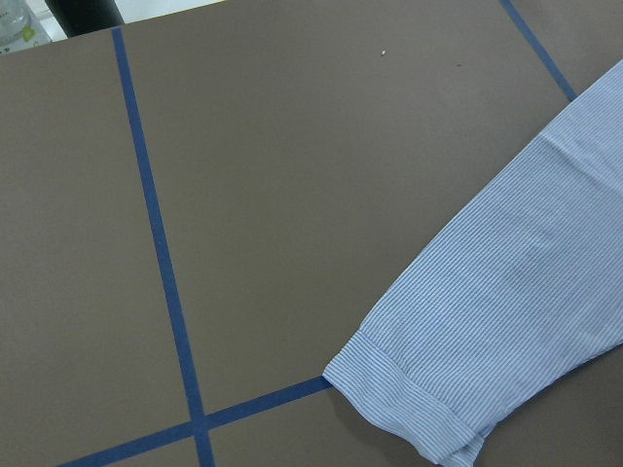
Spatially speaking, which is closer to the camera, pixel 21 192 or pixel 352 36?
pixel 21 192

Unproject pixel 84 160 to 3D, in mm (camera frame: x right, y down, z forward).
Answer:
(-199, -67, 395)

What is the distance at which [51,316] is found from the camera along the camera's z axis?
34.3 cm

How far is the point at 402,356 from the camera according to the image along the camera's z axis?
0.333 metres

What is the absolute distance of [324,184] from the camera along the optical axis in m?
0.388

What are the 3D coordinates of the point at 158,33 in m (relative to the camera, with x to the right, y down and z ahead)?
(-0.152, -0.201, 0.448)

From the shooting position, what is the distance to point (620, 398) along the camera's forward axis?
325 mm

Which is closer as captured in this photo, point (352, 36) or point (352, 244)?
point (352, 244)

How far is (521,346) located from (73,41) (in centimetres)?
48.9

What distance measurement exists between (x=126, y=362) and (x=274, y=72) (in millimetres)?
286

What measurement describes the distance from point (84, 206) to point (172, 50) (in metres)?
0.177

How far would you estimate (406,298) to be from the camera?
0.352 m

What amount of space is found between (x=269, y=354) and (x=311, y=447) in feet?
0.228

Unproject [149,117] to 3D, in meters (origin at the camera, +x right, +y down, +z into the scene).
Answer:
(-0.148, -0.108, 0.412)

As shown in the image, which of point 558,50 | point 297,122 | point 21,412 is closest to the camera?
point 21,412

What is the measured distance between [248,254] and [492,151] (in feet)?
0.762

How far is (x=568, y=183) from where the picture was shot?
1.280ft

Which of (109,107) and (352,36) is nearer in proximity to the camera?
(109,107)

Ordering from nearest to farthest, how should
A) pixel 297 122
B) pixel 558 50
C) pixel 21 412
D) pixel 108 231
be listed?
1. pixel 21 412
2. pixel 108 231
3. pixel 297 122
4. pixel 558 50

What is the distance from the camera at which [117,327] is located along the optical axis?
0.341 metres

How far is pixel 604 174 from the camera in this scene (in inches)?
15.41

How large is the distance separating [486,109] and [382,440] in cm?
30.1

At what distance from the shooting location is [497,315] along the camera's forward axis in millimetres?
347
